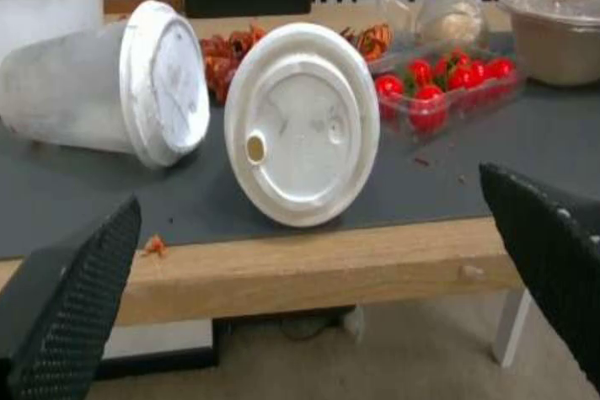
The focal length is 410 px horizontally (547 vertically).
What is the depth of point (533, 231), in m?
0.093
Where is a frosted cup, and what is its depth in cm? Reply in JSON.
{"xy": [120, 87], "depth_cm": 25.5}
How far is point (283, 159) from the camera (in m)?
0.231
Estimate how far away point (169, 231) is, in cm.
25.5
